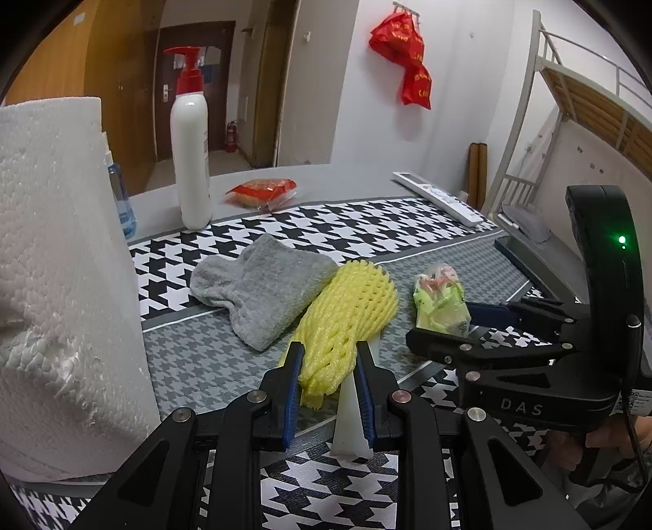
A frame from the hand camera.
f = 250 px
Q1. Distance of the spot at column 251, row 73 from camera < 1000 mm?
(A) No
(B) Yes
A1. A

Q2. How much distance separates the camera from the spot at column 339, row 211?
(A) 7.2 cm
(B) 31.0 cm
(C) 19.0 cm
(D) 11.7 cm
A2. B

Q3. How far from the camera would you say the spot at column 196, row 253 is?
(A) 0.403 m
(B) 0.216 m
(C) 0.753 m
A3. B

